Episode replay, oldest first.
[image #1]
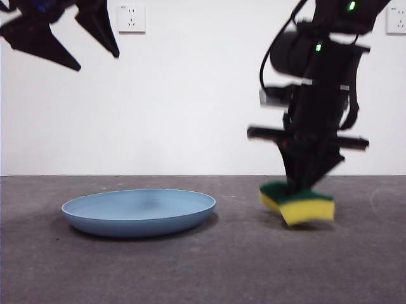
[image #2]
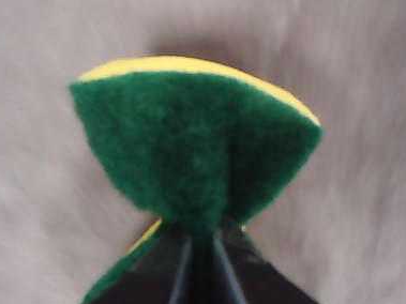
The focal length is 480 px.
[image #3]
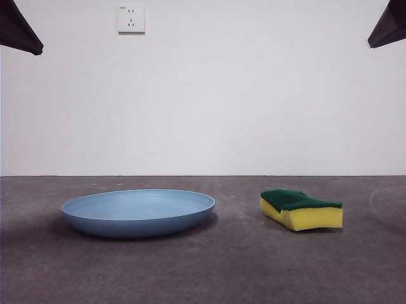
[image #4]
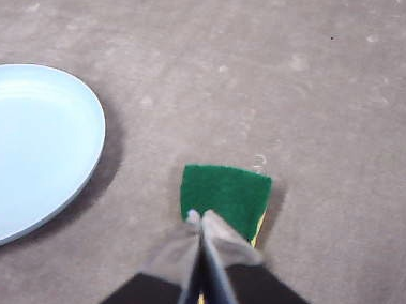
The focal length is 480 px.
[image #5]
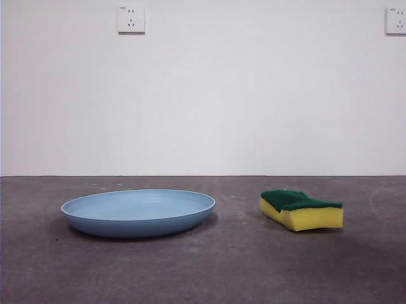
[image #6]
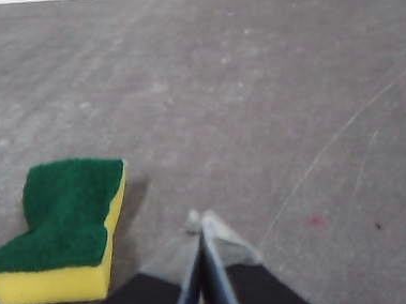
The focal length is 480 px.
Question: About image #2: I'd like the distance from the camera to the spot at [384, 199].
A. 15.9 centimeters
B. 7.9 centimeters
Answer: A

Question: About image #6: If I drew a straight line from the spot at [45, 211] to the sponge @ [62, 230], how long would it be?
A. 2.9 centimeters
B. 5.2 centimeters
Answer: A

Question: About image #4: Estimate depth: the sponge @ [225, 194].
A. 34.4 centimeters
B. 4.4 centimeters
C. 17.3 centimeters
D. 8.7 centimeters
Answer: A

